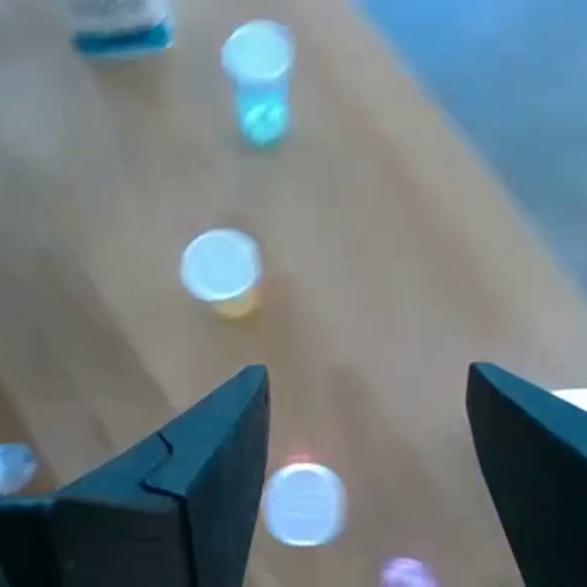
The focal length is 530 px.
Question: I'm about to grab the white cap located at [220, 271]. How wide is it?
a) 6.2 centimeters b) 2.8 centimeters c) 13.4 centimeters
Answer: b)

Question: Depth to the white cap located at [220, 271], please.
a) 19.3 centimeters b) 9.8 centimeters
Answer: a)

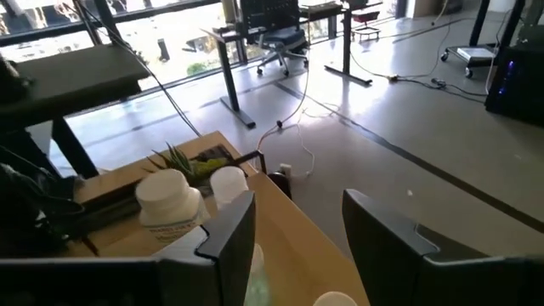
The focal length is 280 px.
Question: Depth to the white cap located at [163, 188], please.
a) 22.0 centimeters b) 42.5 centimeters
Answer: a)

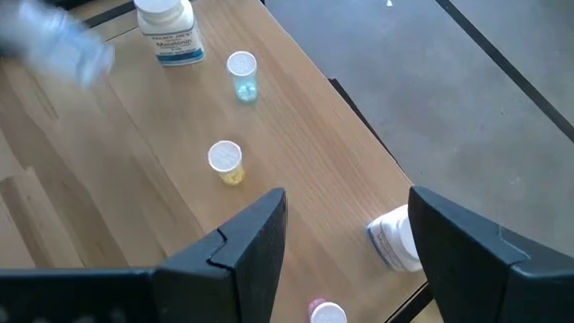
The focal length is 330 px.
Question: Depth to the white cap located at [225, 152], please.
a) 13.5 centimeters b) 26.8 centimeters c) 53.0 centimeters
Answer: b)

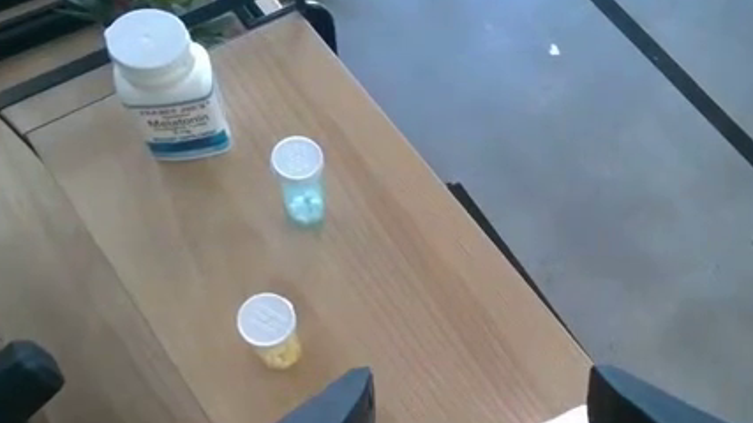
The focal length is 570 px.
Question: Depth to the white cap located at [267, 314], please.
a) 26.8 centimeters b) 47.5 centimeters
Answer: a)

